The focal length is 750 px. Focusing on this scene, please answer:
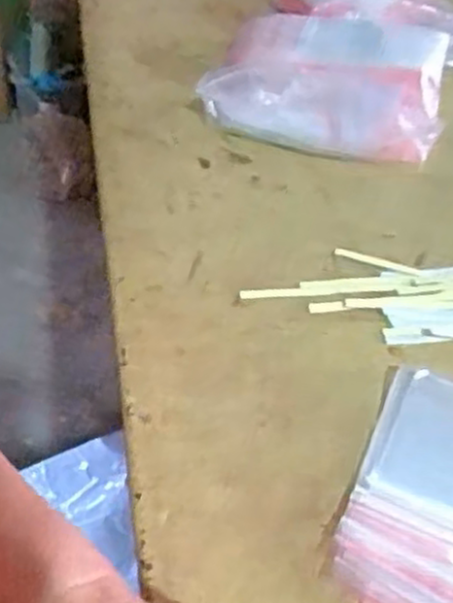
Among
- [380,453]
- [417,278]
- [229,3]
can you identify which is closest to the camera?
[380,453]

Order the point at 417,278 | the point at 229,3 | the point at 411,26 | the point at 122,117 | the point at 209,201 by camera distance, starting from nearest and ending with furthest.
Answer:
1. the point at 417,278
2. the point at 209,201
3. the point at 122,117
4. the point at 411,26
5. the point at 229,3

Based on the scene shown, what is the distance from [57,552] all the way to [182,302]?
0.698 feet

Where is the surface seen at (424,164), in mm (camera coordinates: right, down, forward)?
(129, -89, 539)

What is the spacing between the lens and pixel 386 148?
0.54 meters

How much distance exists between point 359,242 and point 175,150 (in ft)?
0.49

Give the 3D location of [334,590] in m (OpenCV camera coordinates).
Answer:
(0.042, 0.114, 0.295)

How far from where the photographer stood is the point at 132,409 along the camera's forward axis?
353mm

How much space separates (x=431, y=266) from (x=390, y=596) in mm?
222

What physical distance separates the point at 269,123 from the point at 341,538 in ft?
1.11

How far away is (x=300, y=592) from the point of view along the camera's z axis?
0.29 meters

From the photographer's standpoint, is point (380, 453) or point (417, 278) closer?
point (380, 453)

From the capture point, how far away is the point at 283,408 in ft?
1.20

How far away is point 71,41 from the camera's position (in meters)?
1.74

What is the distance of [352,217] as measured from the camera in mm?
493

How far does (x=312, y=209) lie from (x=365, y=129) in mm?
84

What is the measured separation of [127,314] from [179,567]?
6.16 inches

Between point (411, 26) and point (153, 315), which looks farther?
point (411, 26)

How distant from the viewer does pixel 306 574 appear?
300mm

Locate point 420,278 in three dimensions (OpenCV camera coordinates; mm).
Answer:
(107, -11, 447)

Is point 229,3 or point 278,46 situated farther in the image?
point 229,3

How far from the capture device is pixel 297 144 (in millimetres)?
550

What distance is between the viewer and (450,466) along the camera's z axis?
34.2 centimetres
